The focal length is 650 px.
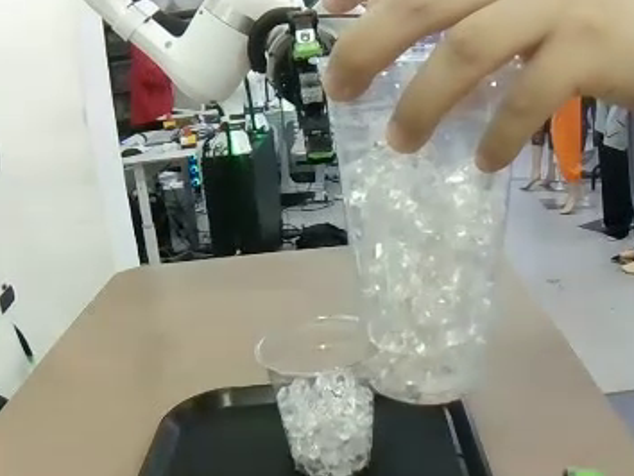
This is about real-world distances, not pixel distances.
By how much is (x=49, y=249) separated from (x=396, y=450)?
66.22 inches

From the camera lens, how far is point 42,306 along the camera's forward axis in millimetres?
1943

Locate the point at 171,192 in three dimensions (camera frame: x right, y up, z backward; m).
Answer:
(-0.911, 0.293, -4.013)

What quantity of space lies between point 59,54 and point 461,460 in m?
1.684

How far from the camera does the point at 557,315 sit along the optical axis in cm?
282.1

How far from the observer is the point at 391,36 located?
22.6 cm

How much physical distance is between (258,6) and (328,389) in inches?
19.13

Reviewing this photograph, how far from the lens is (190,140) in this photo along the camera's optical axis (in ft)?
10.486

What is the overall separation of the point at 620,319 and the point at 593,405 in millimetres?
2482

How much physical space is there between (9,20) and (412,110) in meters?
1.821

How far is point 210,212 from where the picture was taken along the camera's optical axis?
3064 mm

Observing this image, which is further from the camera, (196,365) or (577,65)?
(196,365)

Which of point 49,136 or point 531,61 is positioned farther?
point 49,136

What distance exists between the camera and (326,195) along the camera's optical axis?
502.0cm

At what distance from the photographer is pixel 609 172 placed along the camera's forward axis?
3.598 meters

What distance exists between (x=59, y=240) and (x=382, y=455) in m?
1.663

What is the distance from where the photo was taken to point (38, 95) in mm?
1761

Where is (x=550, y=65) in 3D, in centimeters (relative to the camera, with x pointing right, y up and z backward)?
(8.3, 6.3, -21.9)

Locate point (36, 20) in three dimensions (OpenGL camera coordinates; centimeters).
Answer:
(-80.0, 63.6, -169.6)

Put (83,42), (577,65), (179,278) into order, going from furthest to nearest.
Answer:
(83,42) → (179,278) → (577,65)

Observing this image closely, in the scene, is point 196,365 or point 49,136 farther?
point 49,136

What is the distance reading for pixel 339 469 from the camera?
439 millimetres

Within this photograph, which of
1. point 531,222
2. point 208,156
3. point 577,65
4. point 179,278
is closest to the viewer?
point 577,65
